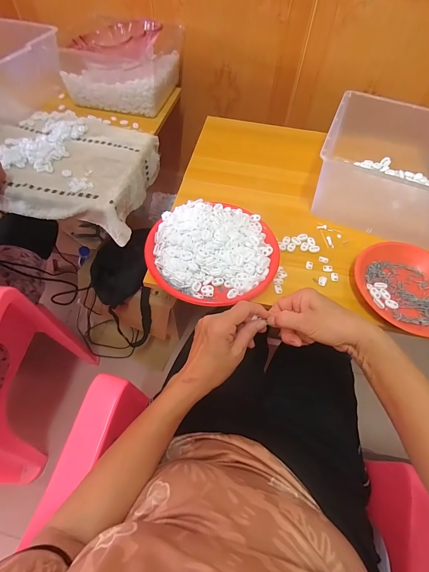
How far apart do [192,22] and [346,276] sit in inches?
32.33

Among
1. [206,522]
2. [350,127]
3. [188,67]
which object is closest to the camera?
[206,522]

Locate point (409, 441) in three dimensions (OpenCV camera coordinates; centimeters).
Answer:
(20.9, 16.6, 31.2)

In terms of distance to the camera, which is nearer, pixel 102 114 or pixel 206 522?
pixel 206 522

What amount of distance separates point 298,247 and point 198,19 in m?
0.729

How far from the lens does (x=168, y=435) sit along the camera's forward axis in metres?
0.352

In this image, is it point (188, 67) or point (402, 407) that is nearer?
point (402, 407)

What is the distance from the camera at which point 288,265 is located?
0.560m

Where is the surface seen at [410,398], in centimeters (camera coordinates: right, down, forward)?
(21.0, 12.1, 31.3)

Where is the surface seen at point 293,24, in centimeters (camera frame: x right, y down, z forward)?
(20.7, -68.7, 76.7)

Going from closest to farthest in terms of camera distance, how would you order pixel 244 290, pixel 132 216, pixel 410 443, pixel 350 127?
1. pixel 410 443
2. pixel 244 290
3. pixel 350 127
4. pixel 132 216

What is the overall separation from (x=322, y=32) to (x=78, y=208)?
0.772 meters

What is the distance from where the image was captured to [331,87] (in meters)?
0.863

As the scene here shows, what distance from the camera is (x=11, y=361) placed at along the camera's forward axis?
591mm

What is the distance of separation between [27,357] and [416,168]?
112.3cm

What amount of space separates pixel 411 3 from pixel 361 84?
0.179 meters

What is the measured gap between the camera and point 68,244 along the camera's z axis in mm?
1097

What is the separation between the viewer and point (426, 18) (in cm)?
71.7

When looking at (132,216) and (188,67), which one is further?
(132,216)

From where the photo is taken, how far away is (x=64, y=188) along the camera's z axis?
62.6cm

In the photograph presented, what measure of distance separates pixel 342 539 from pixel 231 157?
741 millimetres

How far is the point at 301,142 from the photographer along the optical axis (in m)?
0.763

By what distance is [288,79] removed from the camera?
87.2 centimetres
